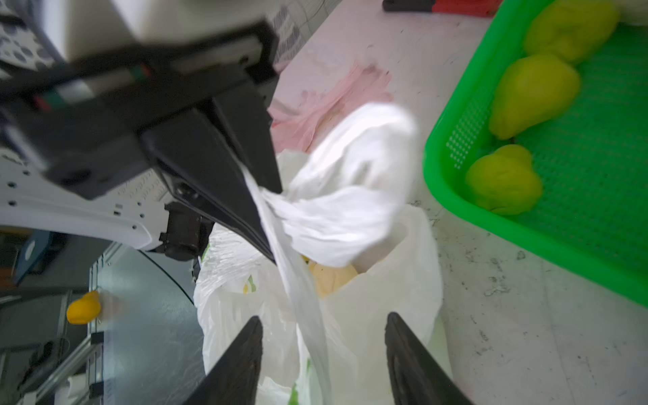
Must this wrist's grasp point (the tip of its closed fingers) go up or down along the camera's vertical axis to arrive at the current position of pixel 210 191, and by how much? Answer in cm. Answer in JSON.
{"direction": "up", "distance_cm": 5.3}

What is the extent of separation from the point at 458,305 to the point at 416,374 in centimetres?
26.6

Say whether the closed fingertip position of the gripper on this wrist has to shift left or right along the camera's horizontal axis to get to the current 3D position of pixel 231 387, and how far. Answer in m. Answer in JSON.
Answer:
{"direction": "left", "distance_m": 0.026}

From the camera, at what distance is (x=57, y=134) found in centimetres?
6.4

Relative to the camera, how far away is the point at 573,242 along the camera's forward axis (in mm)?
243

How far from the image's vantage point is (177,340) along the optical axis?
1.582 ft

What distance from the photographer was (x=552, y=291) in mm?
243

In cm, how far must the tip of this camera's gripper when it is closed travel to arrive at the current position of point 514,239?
19.7

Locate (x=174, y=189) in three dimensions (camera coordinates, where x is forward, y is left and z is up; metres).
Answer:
(0.107, 0.069, 0.004)

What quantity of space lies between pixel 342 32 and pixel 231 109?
53.7 centimetres

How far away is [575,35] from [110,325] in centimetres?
104.8

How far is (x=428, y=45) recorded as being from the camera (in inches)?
15.73

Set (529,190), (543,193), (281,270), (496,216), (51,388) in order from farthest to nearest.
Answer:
(51,388) → (543,193) → (529,190) → (496,216) → (281,270)

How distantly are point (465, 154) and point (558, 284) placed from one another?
0.163m

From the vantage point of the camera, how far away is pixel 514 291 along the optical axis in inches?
10.13

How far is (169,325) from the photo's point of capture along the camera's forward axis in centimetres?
50.4

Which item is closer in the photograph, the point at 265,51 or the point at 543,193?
the point at 265,51

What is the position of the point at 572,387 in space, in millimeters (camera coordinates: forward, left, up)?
(219, -244, -171)

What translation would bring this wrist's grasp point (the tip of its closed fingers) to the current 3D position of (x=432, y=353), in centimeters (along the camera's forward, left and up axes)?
(15.9, -12.5, -11.2)

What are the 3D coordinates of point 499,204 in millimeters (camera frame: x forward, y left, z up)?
(246, -194, -6)

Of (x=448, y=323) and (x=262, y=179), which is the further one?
(x=448, y=323)

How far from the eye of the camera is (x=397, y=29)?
0.442 m

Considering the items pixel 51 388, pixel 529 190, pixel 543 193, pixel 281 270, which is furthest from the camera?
pixel 51 388

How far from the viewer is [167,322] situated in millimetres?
510

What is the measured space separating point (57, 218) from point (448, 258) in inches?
19.03

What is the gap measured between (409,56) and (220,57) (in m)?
0.417

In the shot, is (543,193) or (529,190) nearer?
(529,190)
